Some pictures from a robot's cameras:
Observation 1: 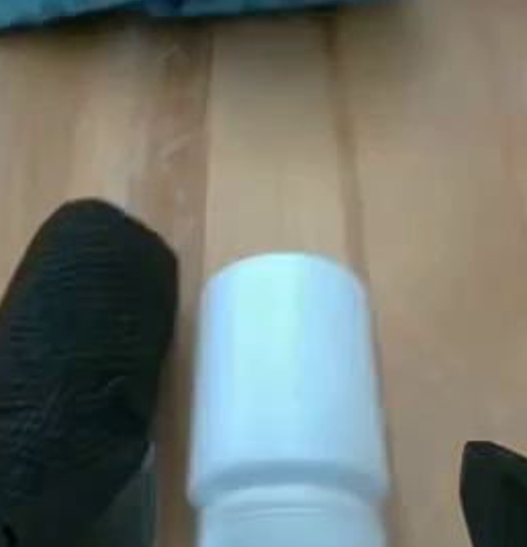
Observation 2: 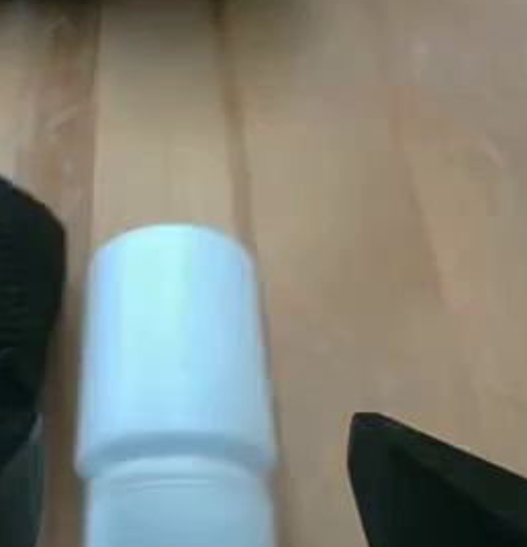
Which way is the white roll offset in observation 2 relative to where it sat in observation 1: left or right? Left.
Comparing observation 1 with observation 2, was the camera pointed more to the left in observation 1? Yes.
